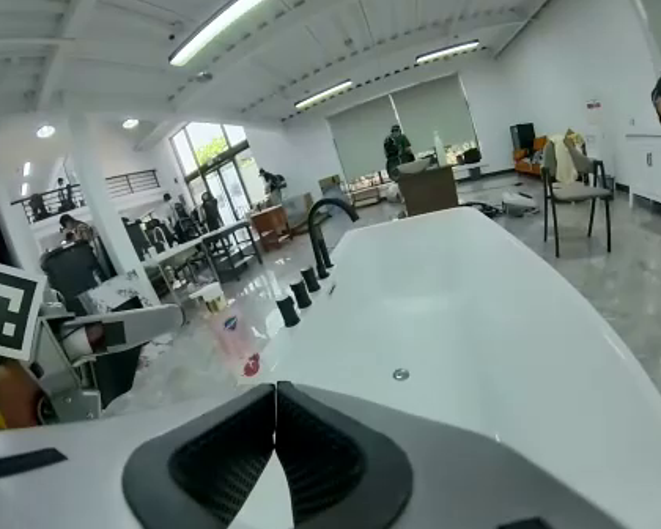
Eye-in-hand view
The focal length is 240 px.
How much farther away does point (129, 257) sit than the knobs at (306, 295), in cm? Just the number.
115
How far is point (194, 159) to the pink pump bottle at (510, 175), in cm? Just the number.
No pink pump bottle visible
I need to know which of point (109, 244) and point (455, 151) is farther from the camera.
point (455, 151)
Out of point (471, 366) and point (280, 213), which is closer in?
point (471, 366)
